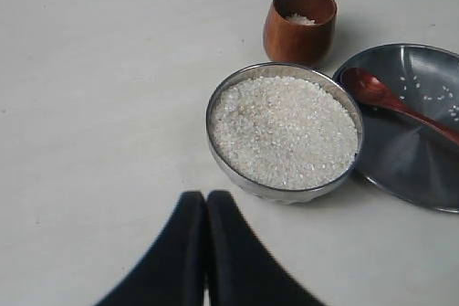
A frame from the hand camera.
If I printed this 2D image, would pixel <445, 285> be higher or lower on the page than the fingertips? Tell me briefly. Pixel <445, 285> is lower in the 2D image.
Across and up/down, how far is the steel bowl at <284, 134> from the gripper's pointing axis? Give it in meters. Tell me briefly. The gripper should go 0.076 meters right and 0.098 meters down.
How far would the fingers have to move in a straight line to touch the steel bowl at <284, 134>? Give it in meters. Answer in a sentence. The gap between the jaw tips and the steel bowl at <284, 134> is about 0.303 meters.
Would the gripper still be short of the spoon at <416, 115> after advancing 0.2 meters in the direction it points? Yes.
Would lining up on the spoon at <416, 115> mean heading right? Yes.
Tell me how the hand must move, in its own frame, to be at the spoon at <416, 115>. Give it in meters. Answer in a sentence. It's 0.215 meters right, 0.096 meters down and 0.320 meters forward in the gripper's frame.
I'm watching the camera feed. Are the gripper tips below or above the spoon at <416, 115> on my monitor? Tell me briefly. The gripper tips appear below the spoon at <416, 115> in the picture.
